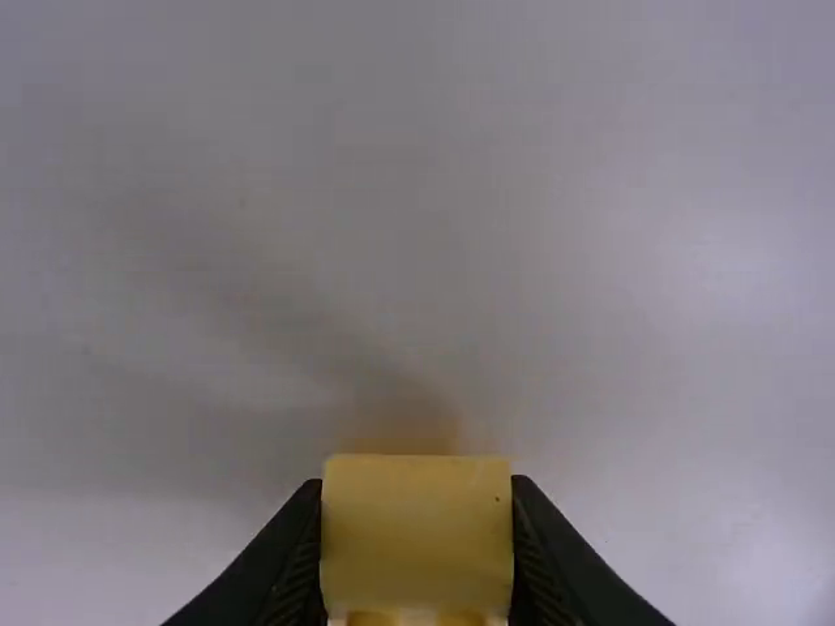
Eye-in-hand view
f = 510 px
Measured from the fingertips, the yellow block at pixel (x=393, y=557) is 3.1 centimeters away.
